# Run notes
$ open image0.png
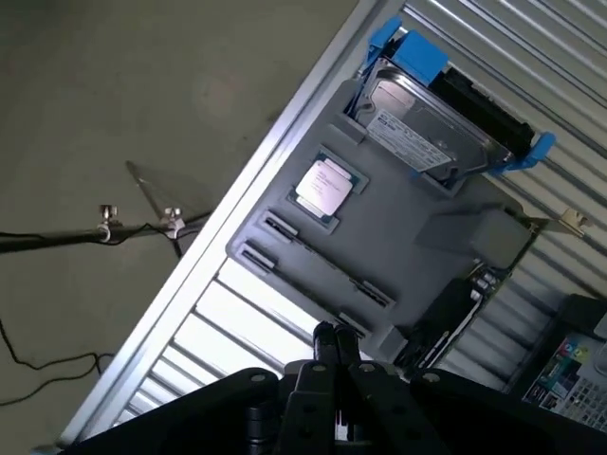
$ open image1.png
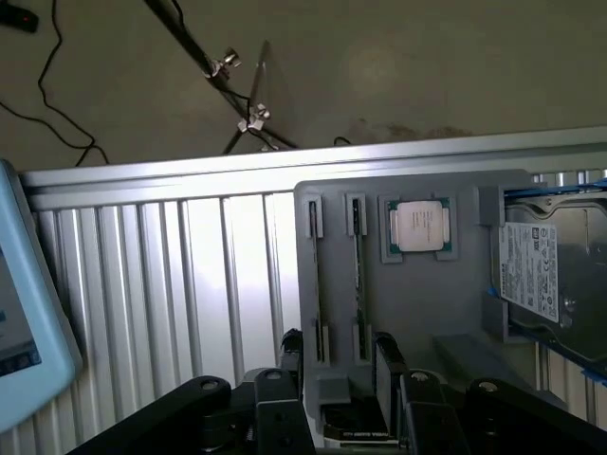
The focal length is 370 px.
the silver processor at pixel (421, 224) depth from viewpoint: 12.2 in
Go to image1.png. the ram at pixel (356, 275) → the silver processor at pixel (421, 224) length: 2.7 in
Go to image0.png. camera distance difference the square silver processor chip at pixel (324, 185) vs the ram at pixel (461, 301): 2.0 in
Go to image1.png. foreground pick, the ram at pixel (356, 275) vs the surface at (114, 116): the ram at pixel (356, 275)
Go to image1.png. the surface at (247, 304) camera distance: 13.5 in
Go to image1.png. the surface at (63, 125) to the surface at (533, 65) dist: 61.3 in
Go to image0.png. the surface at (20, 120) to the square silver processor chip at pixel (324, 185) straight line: 54.2 in
